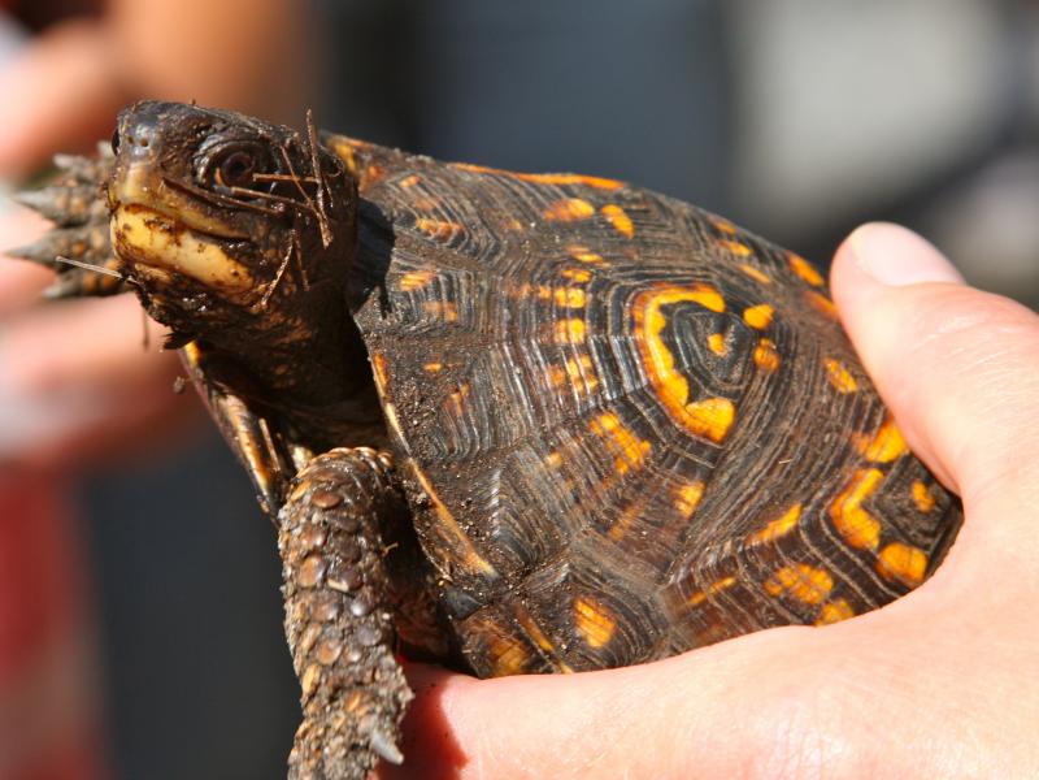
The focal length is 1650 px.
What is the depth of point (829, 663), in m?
0.197
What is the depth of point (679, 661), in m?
0.205
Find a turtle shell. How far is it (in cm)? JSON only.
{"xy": [622, 417], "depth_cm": 21.1}
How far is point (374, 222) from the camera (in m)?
0.219
